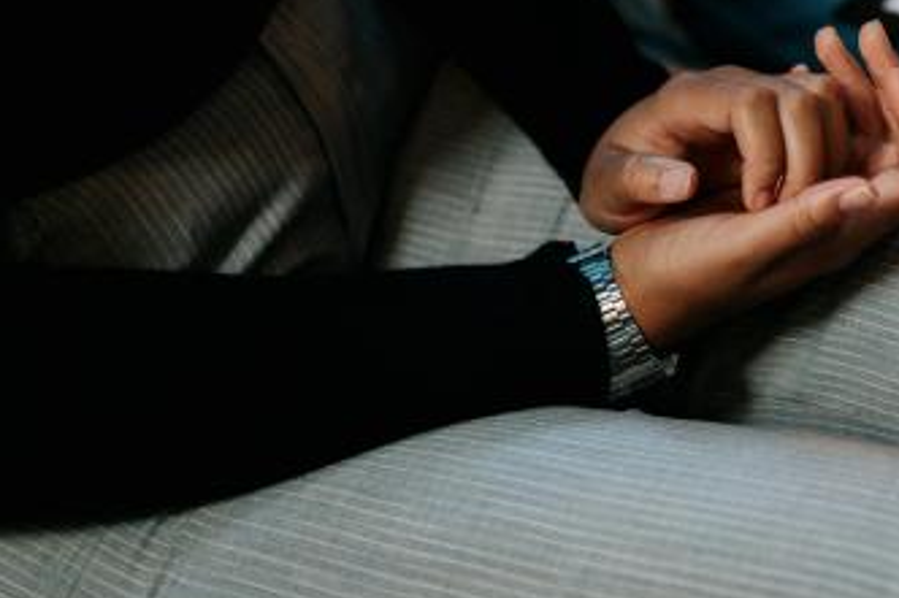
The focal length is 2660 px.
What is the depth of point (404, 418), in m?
1.20
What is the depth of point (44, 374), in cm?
115.8
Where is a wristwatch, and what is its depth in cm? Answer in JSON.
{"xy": [621, 331], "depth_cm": 122.9}
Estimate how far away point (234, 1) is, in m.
1.29
